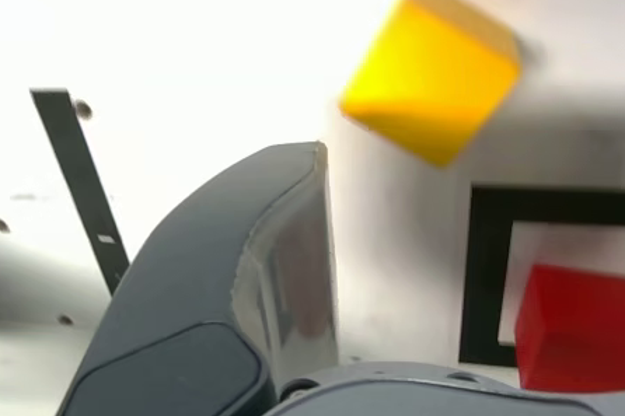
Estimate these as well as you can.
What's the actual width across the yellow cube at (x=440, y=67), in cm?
4.0
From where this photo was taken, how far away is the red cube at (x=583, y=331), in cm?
20.2
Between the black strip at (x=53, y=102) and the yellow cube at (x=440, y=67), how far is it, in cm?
17.5
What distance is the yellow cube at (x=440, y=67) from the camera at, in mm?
157
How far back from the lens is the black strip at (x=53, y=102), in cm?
24.2
